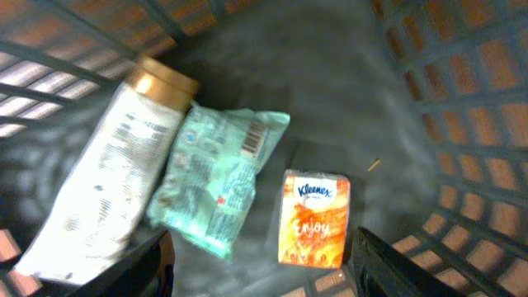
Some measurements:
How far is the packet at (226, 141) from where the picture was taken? Maybe 8.0 in.
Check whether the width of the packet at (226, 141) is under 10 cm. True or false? true
